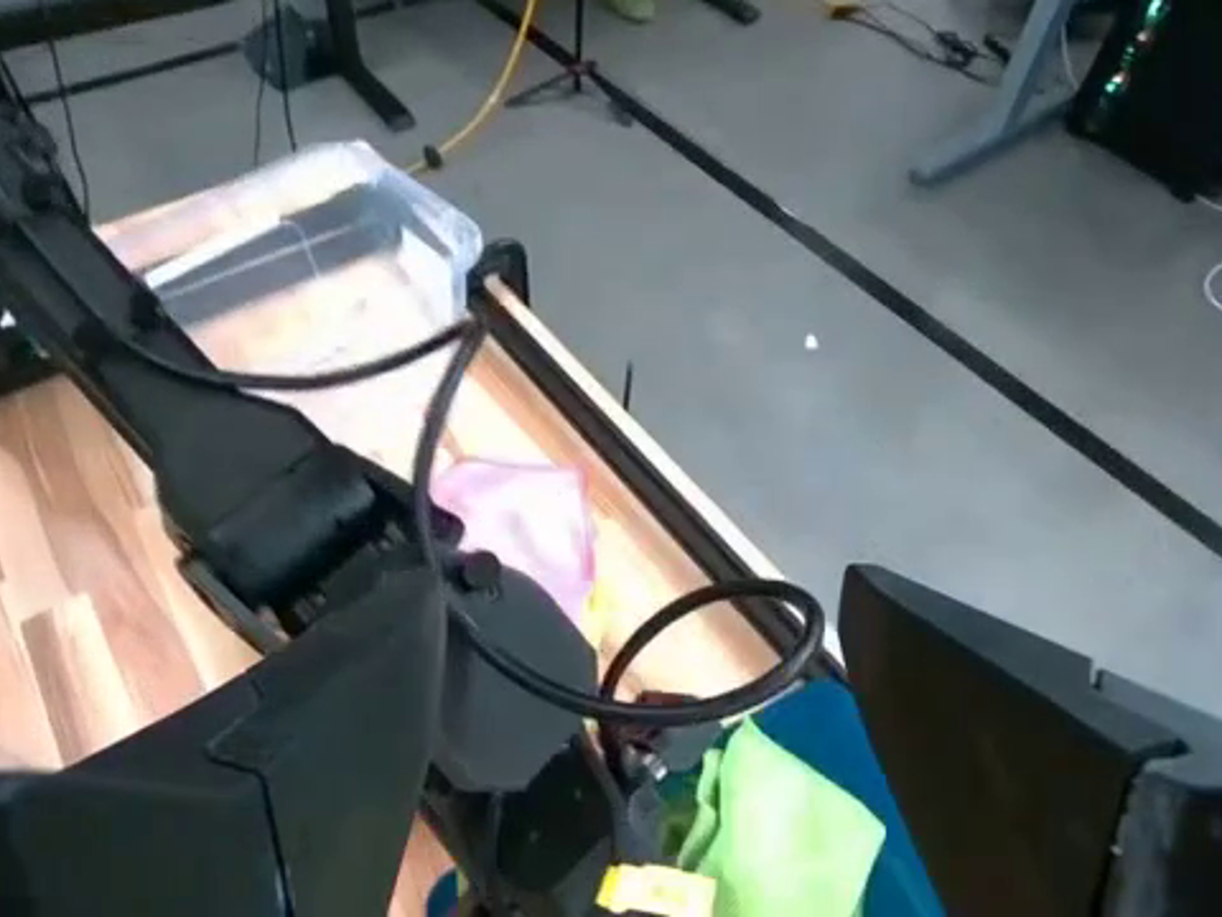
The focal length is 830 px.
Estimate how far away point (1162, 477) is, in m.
1.727
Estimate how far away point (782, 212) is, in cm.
228.8
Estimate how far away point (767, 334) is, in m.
1.985
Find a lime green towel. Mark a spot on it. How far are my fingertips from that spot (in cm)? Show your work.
Where the fingertips would meet: pixel (654, 603), depth ≈ 10.9 cm
Lime green towel: pixel (782, 839), depth ≈ 37.7 cm
Forward = object depth − fingertip depth = 37.7 − 10.9 = 26.8 cm
Right of the fingertips ≈ 8.5 cm
Down from the fingertips ≈ 15.4 cm
Straight-line distance = √(forward² + right² + down²) = √(26.8² + 8.5² + 15.4²) = 32.1 cm
